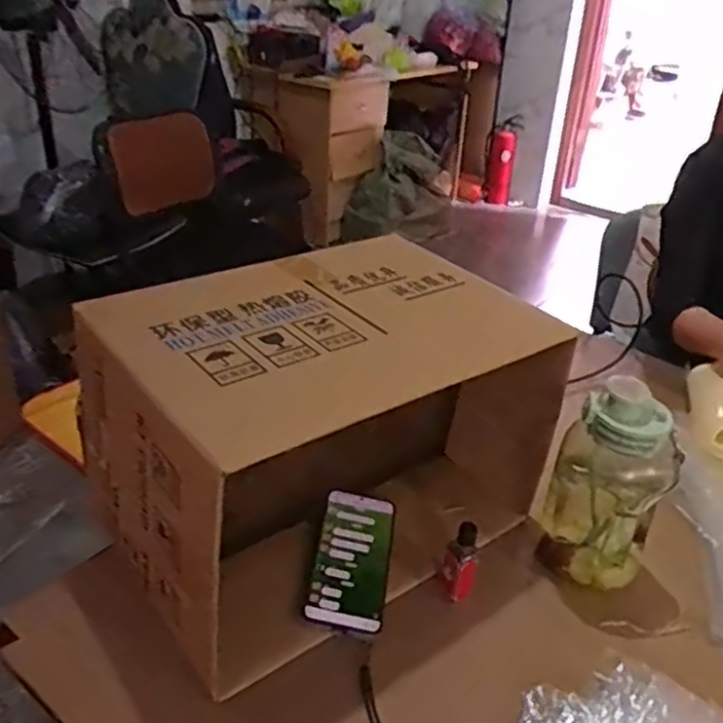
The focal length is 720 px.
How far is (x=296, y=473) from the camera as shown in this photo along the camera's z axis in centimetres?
71.6

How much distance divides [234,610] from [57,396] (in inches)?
20.07

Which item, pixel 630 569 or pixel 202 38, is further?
pixel 202 38

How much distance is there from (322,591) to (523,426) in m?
0.271

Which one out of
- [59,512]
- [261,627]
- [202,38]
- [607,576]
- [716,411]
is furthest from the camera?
[202,38]

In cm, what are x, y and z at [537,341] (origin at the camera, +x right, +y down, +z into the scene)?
(16.9, -1.9, 68.9)

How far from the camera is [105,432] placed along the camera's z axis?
0.686 metres

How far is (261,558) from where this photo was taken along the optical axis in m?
0.692

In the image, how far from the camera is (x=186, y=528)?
0.548 metres

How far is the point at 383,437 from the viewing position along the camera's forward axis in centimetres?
73.1

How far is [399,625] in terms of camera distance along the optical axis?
667 millimetres

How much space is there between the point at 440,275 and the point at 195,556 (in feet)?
1.278

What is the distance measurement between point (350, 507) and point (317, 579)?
0.096 metres

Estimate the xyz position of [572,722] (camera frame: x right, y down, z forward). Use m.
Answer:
(0.170, 0.291, 0.577)

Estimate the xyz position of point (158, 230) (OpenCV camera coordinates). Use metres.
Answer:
(-0.658, -0.425, 2.320)

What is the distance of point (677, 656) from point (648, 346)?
0.774 meters

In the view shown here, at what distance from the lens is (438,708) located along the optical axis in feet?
2.069

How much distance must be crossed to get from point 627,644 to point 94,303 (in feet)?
1.984

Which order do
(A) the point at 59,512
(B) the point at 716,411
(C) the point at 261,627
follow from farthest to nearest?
(A) the point at 59,512
(B) the point at 716,411
(C) the point at 261,627

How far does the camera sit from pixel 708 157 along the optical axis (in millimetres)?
1162

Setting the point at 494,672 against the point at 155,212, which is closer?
the point at 494,672

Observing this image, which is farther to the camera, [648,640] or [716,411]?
[716,411]

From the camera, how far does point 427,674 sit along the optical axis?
0.645 m
